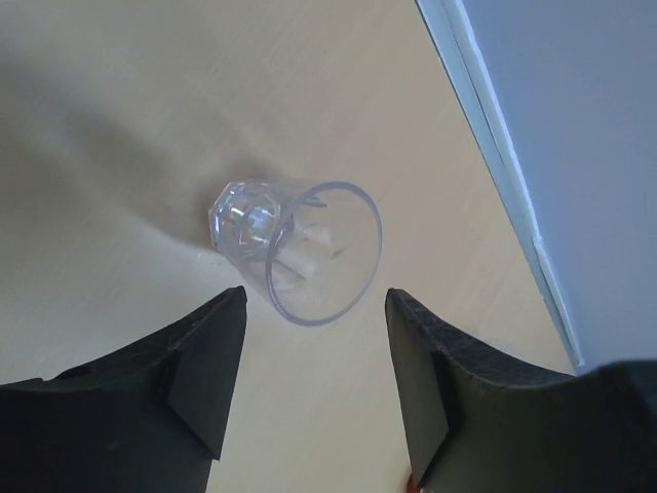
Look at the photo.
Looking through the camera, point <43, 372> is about 17.6cm away.
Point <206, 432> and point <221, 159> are 13.8cm apart.
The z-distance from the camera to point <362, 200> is 27.6cm.
